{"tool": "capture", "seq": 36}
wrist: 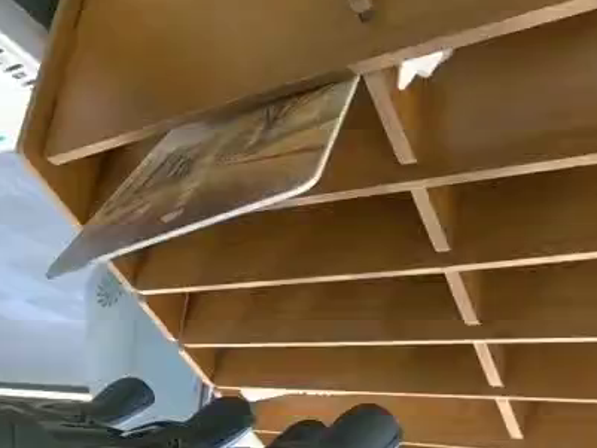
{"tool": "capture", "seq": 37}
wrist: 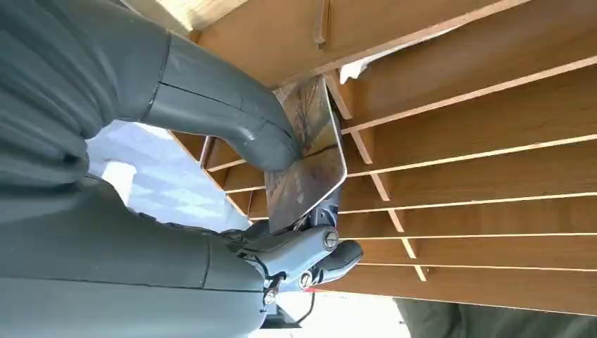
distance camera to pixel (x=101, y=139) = 86.5 inches
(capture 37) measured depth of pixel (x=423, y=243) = 8.7 inches
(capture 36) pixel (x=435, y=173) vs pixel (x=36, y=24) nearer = pixel (x=435, y=173)
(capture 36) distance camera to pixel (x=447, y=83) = 5.7 inches
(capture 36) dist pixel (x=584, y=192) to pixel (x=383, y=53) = 2.2 inches
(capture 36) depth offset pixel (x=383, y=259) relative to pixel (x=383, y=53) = 1.7 inches
